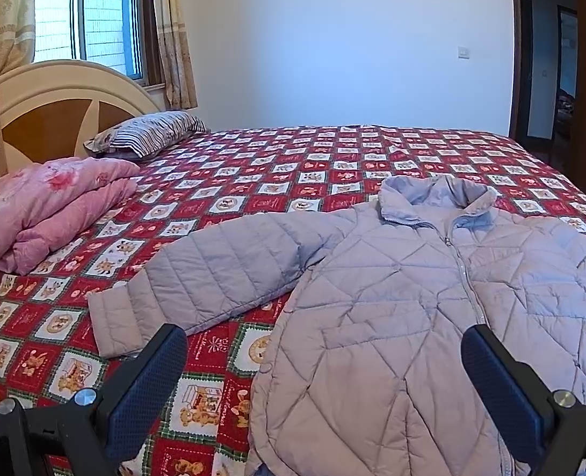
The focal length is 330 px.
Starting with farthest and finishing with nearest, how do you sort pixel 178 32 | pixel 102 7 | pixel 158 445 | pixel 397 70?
1. pixel 397 70
2. pixel 178 32
3. pixel 102 7
4. pixel 158 445

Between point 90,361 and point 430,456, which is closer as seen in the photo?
point 430,456

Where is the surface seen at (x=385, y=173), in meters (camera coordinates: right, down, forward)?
(0.266, -0.188, 0.919)

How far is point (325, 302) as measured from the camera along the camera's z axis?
42.1 centimetres

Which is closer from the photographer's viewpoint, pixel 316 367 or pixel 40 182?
pixel 316 367

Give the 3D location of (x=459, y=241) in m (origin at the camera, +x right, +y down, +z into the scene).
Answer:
(0.296, 0.008, 0.537)

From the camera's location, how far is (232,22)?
2.03m

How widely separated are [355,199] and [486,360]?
70.1 cm

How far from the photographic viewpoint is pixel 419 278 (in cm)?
43.7

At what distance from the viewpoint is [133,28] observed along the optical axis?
5.280 feet

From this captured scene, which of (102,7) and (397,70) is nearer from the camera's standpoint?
(102,7)

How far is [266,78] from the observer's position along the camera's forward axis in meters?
2.23

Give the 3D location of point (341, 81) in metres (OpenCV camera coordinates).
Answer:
(0.332, -1.130, 2.178)

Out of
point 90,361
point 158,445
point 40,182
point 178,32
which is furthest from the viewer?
point 178,32

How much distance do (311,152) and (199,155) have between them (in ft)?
1.51

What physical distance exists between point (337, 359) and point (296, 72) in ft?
7.48

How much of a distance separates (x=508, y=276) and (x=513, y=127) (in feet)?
7.98

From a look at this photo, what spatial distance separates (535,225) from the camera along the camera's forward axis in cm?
49.5

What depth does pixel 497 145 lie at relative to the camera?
3.758 feet

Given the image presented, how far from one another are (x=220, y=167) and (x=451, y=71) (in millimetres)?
1931

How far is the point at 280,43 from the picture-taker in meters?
2.09

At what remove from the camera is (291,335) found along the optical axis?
373 mm

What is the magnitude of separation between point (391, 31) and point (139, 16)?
1.72 m
